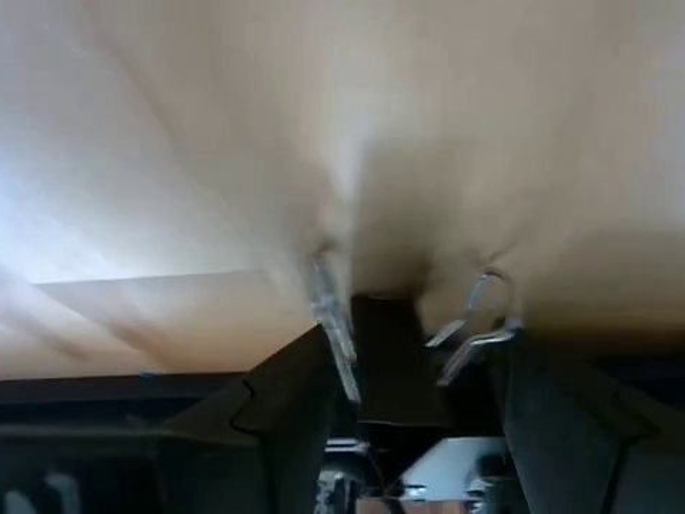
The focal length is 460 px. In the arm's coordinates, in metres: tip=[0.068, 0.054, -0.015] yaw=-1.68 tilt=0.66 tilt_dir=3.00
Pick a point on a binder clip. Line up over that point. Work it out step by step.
Binder clip: at (397, 374)
Spot straight below the gripper: (414, 342)
Offset right in the image ≈ -0.006 m
Offset up in the image ≈ 0.024 m (as if seen from straight overhead; perspective puts the point's pixel below the landing spot)
Image right, in the arm's axes = (cos(yaw), sin(yaw)) = (cos(-1.68), sin(-1.68)) = (-0.109, -0.994)
Image up, in the arm's axes = (-sin(yaw), cos(yaw)) = (0.994, -0.109)
Move = offset right · image right + offset up · image up = -0.006 · (-0.109, -0.994) + 0.024 · (0.994, -0.109) = (0.025, 0.003) m
New position = tip + move = (0.068, 0.054) + (0.025, 0.003) = (0.093, 0.057) m
Distance to move = √(0.025² + 0.003²) = 0.025 m
Lined up before moving (within 0.02 m)? 0.025 ≥ 0.02, so no
